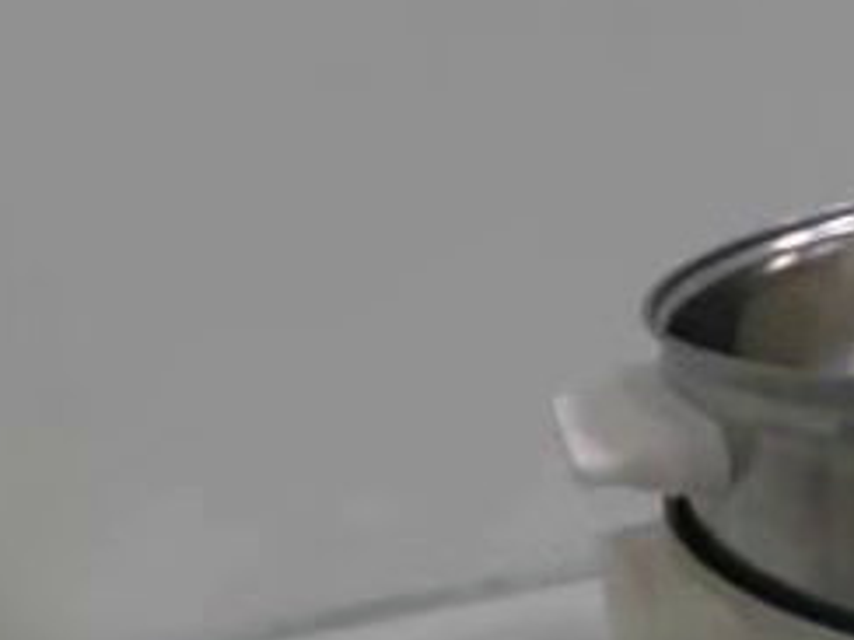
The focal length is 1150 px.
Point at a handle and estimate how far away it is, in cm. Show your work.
Pixel: (645, 445)
Opposite edges: (567, 454), (706, 419)
Apparent span = √((706 − 567)² + (454 − 419)²) = 143 px
Physical span ≈ 4.2 cm
Distance = focal length × physical span / apparent span = 1150 × 4.2 / 143 = 33.8 cm
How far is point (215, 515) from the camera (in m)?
0.71
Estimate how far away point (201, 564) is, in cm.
71.6
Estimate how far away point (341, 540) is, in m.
0.71
